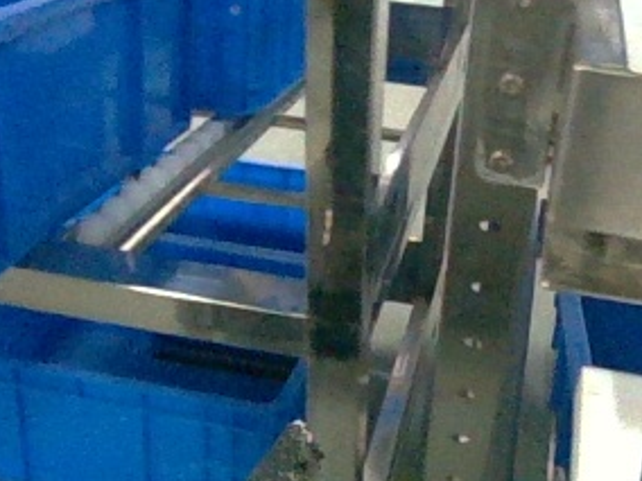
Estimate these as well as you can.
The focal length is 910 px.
Question: Let me check the distance from the surface at (464, 190) to the surface at (279, 30).
Answer: Roughly 0.476 m.

Question: the depth at the surface at (279, 30)?
Answer: 0.965 m, roughly.

Question: I want to know how far the surface at (109, 21) is from the camera.
Answer: Estimated at 0.686 m.

Question: Am I right that the surface at (30, 204) is closer to the camera than the surface at (570, 161), or not? Return a boolean.
Answer: false

Question: What is the distance between the camera and the surface at (139, 184)?
Answer: Roughly 0.784 m.

